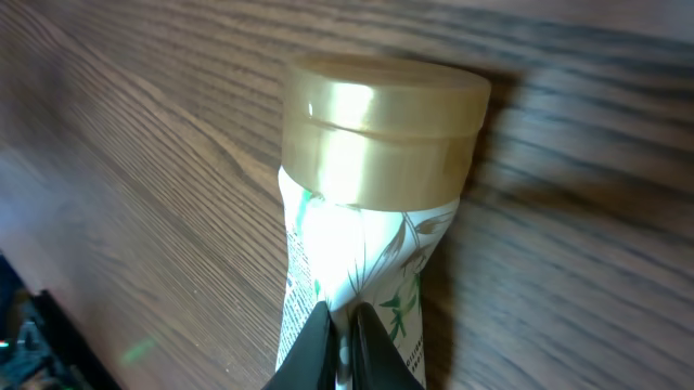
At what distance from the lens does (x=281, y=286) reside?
0.594ft

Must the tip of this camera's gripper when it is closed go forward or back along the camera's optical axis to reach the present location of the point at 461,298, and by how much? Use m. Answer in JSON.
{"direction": "forward", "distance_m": 0.030}

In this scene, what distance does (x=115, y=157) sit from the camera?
24.6 cm

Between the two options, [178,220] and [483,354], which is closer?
[483,354]

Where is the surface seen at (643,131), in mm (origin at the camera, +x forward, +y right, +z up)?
(85, 73, 15)

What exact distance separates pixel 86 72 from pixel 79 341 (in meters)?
0.36

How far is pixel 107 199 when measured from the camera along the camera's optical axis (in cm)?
27.4

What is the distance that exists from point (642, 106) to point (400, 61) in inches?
2.49

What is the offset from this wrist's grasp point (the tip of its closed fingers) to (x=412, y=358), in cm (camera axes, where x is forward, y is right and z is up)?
(3.3, 2.5, -2.5)

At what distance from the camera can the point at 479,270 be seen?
4.64 inches

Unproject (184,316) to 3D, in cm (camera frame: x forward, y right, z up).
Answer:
(25.5, -11.6, -9.0)

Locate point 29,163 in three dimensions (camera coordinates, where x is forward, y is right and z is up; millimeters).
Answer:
(363, -327, 32)

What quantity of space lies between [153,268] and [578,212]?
0.888ft

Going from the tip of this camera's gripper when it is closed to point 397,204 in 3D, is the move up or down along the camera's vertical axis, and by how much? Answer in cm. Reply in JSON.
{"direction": "up", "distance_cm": 3.2}

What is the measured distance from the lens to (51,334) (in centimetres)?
42.1

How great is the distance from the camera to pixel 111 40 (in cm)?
20.8

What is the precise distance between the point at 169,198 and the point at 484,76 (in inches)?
7.65

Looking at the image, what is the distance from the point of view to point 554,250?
0.10 meters

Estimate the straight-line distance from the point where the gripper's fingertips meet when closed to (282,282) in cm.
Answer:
9.1

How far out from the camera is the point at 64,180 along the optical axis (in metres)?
0.32

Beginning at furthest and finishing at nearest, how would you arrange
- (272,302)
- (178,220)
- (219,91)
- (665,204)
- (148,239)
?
(148,239) > (178,220) > (272,302) > (219,91) > (665,204)

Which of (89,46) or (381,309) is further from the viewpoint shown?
(89,46)

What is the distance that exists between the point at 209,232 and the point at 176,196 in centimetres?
3.4

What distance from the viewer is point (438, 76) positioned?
0.09m

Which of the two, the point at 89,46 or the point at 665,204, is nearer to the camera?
the point at 665,204

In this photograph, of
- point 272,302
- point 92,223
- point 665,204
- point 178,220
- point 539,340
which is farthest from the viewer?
point 92,223

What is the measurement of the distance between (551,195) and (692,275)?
36mm
